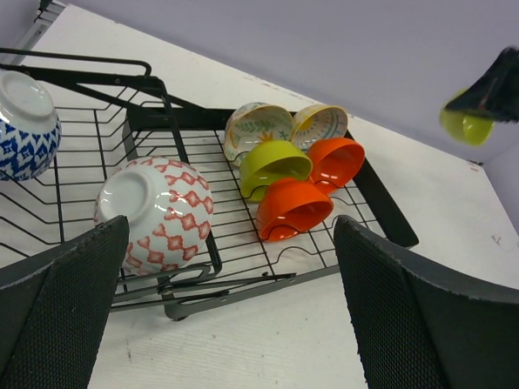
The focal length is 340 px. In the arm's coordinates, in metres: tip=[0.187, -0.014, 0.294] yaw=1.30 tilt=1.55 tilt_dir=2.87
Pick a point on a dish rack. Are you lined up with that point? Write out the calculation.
Dish rack: pixel (47, 212)
Going straight down, the gripper lands at: (131, 370)
Offset right in the picture ~ -0.131 m
Offset up in the picture ~ 0.154 m
Picture right, in the arm's axes = (cos(yaw), sin(yaw)) = (cos(1.30), sin(1.30)) = (0.267, 0.964)
Picture up, in the arm's axes = (-sin(yaw), cos(yaw)) = (-0.964, 0.267)
Move = offset right * picture right + offset up * picture up = -0.131 * (0.267, 0.964) + 0.154 * (-0.964, 0.267) = (-0.183, -0.085) m
Target = tip + move = (0.187, -0.014) + (-0.183, -0.085) = (0.004, -0.099) m
Distance to move = sqrt((-0.183)**2 + (-0.085)**2) = 0.202 m
Lined up (within 0.02 m)? 0.202 >= 0.02, so no
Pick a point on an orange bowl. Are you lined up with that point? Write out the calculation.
Orange bowl: pixel (293, 206)
Going straight down, the gripper lands at: (131, 370)
Offset right in the picture ~ 0.146 m
Offset up in the picture ~ 0.173 m
Picture right, in the arm's axes = (cos(yaw), sin(yaw)) = (cos(1.30), sin(1.30)) = (0.267, 0.964)
Picture up, in the arm's axes = (-sin(yaw), cos(yaw)) = (-0.964, 0.267)
Move = offset right * picture right + offset up * picture up = 0.146 * (0.267, 0.964) + 0.173 * (-0.964, 0.267) = (-0.128, 0.187) m
Target = tip + move = (0.187, -0.014) + (-0.128, 0.187) = (0.059, 0.173) m
Distance to move = sqrt((-0.128)**2 + 0.187**2) = 0.227 m
Lined up (within 0.02 m)? 0.227 >= 0.02, so no
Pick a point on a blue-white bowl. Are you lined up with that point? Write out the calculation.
Blue-white bowl: pixel (10, 124)
Going straight down, the gripper lands at: (131, 370)
Offset right in the picture ~ -0.151 m
Offset up in the picture ~ 0.139 m
Picture right, in the arm's axes = (cos(yaw), sin(yaw)) = (cos(1.30), sin(1.30)) = (0.267, 0.964)
Picture up, in the arm's axes = (-sin(yaw), cos(yaw)) = (-0.964, 0.267)
Move = offset right * picture right + offset up * picture up = -0.151 * (0.267, 0.964) + 0.139 * (-0.964, 0.267) = (-0.174, -0.108) m
Target = tip + move = (0.187, -0.014) + (-0.174, -0.108) = (0.013, -0.122) m
Distance to move = sqrt((-0.174)**2 + (-0.108)**2) = 0.205 m
Lined up (within 0.02 m)? 0.205 >= 0.02, so no
